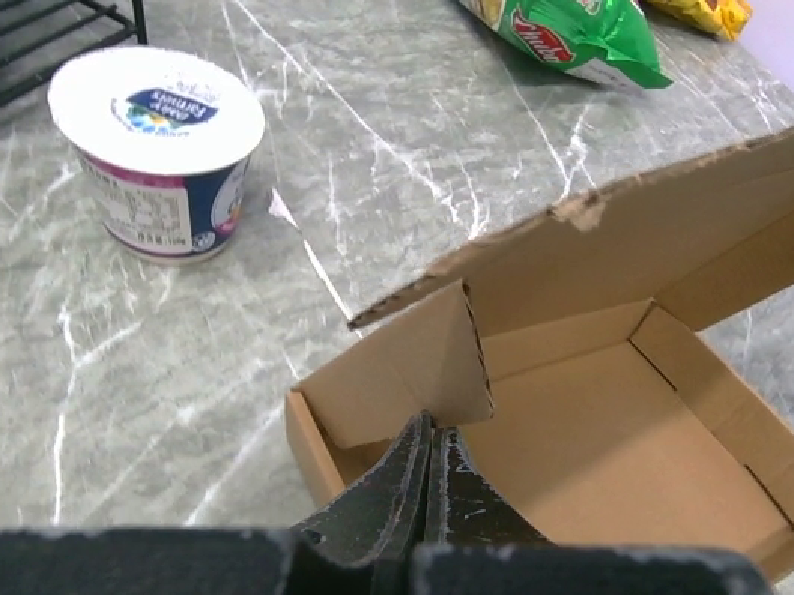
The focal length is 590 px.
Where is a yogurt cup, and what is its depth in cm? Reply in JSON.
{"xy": [163, 126], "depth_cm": 21.7}
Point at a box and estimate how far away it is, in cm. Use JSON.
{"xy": [546, 338], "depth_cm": 27.1}
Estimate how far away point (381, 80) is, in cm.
38.8
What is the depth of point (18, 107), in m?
0.279
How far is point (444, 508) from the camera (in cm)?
8.9
